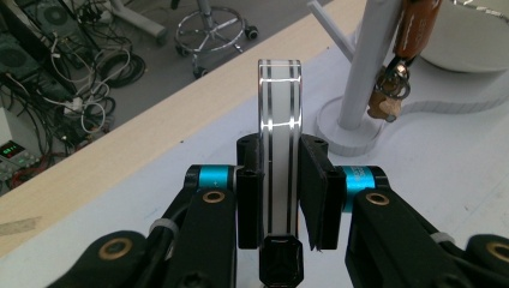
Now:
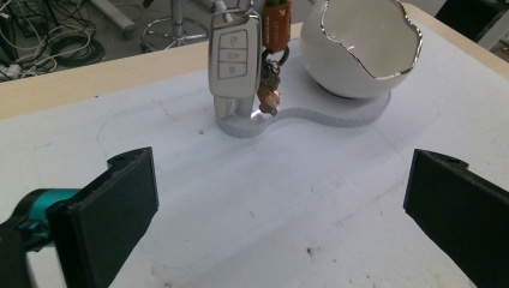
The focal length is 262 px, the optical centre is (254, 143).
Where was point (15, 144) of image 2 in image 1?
[125, 216]
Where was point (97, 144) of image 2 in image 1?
hidden
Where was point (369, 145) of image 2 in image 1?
out of view
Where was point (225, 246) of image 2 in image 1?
out of view
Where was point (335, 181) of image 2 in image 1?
[494, 191]
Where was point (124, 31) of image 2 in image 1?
[157, 38]
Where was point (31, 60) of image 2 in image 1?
[88, 90]
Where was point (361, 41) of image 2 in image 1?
out of view
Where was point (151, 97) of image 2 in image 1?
[238, 128]
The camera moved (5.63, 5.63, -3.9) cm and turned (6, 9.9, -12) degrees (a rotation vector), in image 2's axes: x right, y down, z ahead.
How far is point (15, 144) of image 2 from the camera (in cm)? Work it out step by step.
Match in image 1: (125, 216)
Lens distortion: small
Without the rotation = (125, 216) rotated by (-6, -9.9, 12) degrees = (39, 219)
Disparity in y = 219 - 144 = 75 px
Pixels from centre = 219 - 143 = 76 px
Depth = (focal length · move down - pixels from centre · move ahead) / disparity = (262 · 5.63 - 76 · (-3.9)) / 75 = (1475.06 - (-296.4)) / 75 = 1771.46 / 75 = 23.6 cm
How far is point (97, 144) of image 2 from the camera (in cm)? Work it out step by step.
Match in image 1: hidden, so can't triangulate
Estimated depth ≈ 24.9 cm
